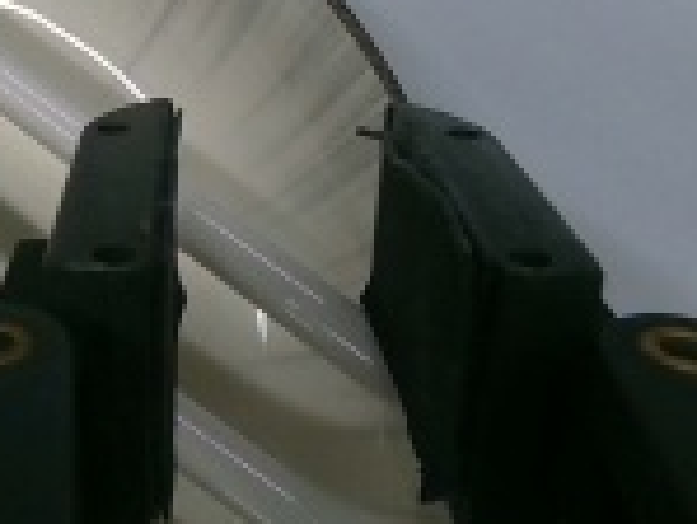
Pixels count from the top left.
Q: What's the camera's distance to the spot at pixel (203, 311), in cm? Round it. Return JSON.
A: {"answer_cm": 14}
Q: between the spot at pixel (629, 451) and the spot at pixel (479, 133) which is further from camera
Return JSON.
A: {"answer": "spot at pixel (479, 133)"}
Q: Can you tell how far the spot at pixel (240, 254) is from the camera, in cm? Round it. Return JSON.
A: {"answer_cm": 13}
Q: What's the camera's distance to the spot at pixel (605, 334), in cm? Round it. Return JSON.
A: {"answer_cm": 8}
Q: Where along the depth axis is the spot at pixel (451, 334), counting from the camera, in cm? Round it. Return JSON.
A: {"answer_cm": 9}
Q: What distance separates the spot at pixel (521, 226) from the camera, in cm? Round it. Return JSON.
A: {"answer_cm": 9}
